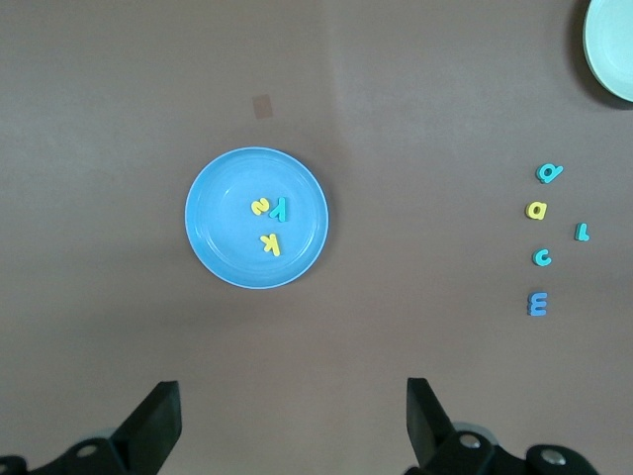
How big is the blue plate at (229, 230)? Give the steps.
Physical span ≈ 19.7 cm
Opposite edges: (185, 218), (327, 218)
Apparent span = 327 - 185 = 142 px
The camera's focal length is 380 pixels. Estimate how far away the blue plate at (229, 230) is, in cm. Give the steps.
Depth = focal length × physical span / apparent span = 380 × 19.7 / 142 = 52.7 cm
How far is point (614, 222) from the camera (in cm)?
56.3
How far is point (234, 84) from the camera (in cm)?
51.9
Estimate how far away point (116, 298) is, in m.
0.573
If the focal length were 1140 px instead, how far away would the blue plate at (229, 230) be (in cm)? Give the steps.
Depth = focal length × physical span / apparent span = 1140 × 19.7 / 142 = 158.2 cm
